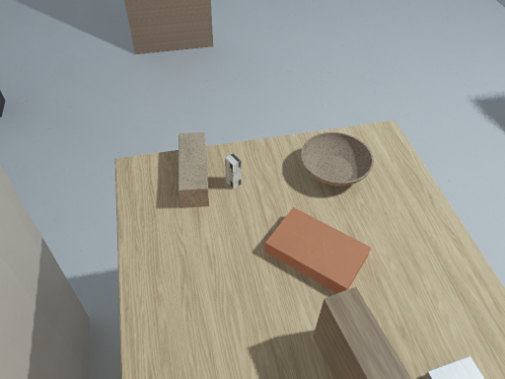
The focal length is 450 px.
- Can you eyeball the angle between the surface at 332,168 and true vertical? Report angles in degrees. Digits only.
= 90
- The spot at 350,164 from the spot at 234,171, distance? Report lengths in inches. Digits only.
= 8.9
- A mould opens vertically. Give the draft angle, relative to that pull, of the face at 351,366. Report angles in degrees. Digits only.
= 0
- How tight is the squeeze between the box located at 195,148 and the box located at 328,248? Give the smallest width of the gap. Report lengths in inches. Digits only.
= 5.1
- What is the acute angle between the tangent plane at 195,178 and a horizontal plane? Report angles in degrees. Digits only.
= 0
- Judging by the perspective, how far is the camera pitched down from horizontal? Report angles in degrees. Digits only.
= 49
